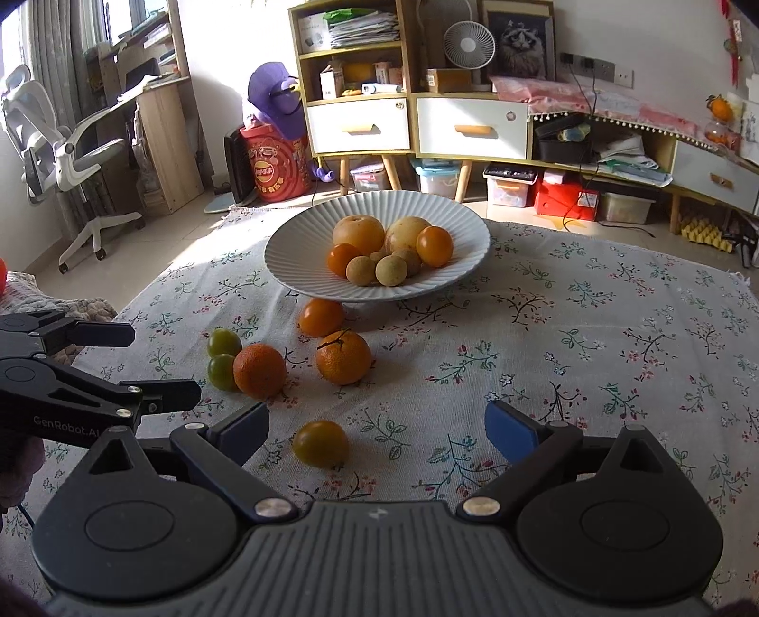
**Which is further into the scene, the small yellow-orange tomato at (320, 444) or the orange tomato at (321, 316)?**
The orange tomato.

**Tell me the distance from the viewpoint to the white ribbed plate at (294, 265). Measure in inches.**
Approx. 12.3 in.

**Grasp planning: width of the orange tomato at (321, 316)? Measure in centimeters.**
Approx. 3.5 cm.

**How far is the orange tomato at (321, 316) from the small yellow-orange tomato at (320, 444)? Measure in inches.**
Approx. 4.3 in.

